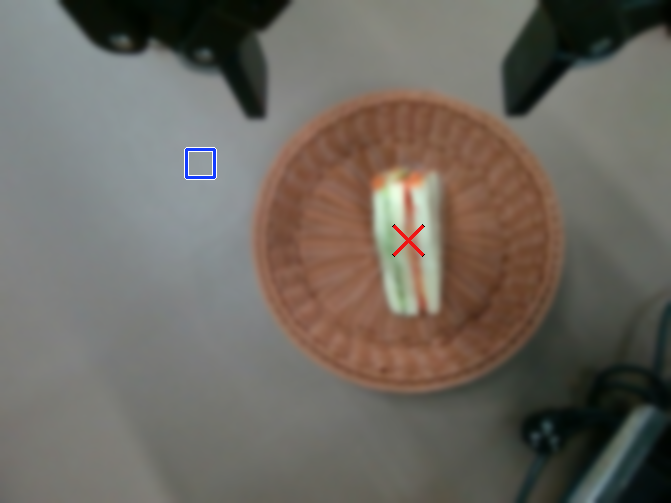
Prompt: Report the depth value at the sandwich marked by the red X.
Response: Its depth is about 343 mm.

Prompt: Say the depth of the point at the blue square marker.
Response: Depth: 463 mm.

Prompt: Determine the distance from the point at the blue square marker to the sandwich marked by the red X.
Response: The distance is about 261 mm.

